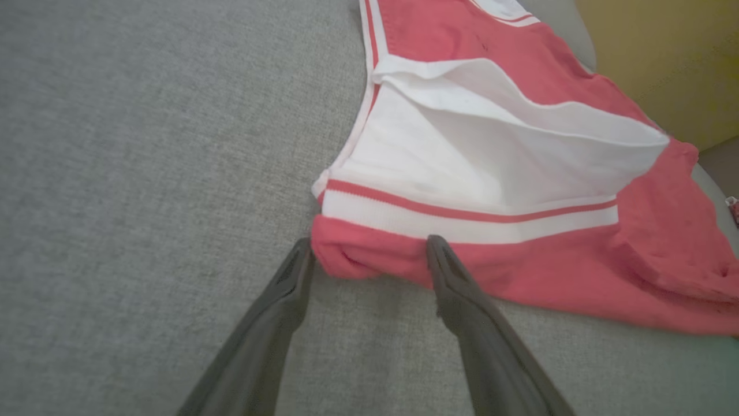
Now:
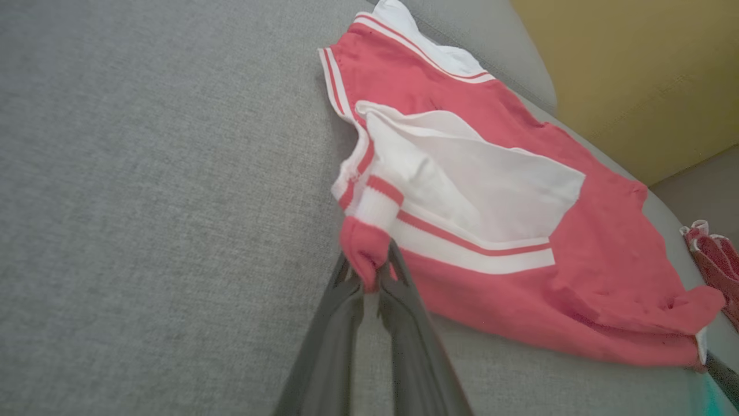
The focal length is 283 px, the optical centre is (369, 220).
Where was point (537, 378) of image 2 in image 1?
[589, 339]
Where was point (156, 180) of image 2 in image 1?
[182, 106]
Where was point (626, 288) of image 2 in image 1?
[679, 252]
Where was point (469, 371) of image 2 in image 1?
[519, 327]
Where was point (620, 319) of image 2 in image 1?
[677, 282]
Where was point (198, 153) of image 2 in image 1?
[226, 80]
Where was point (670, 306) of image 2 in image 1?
[723, 274]
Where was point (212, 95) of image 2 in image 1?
[238, 20]
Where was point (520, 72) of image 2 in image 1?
[558, 27]
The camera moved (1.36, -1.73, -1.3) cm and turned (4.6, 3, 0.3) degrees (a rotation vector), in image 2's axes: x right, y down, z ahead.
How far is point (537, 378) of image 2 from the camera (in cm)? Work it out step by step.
In image 1: (589, 339)
Lens distortion: too large to triangulate
Estimated depth ≈ 16.6 cm
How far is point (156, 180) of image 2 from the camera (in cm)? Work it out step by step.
In image 1: (182, 106)
Lens distortion: small
With the camera's turn undone = (182, 106) rotated by (-4.6, -3, -0.3) degrees = (165, 129)
Parallax in y = 129 − 180 = -51 px
Pixels from centre = 129 − 220 = -91 px
Depth = (focal length × move down − pixels from centre × move ahead) / parallax = (283 × (-1.73) − (-91) × (-1.3)) / (-51) = (-489.59 − 118.3) / (-51) = -607.89 / (-51) = 11.9 cm
